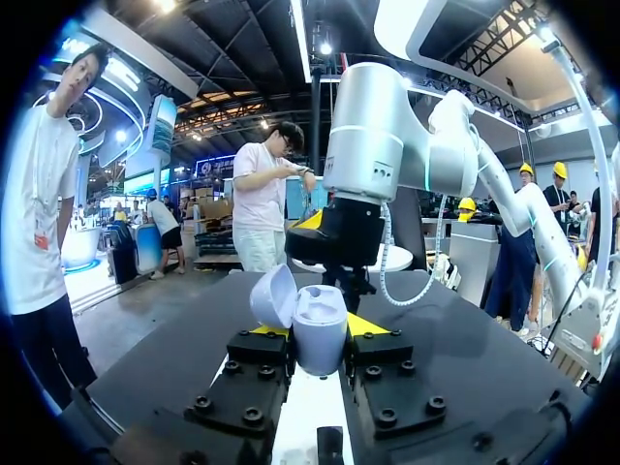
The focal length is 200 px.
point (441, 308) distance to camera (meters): 0.37
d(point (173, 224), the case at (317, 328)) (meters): 3.02
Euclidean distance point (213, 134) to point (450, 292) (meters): 6.25
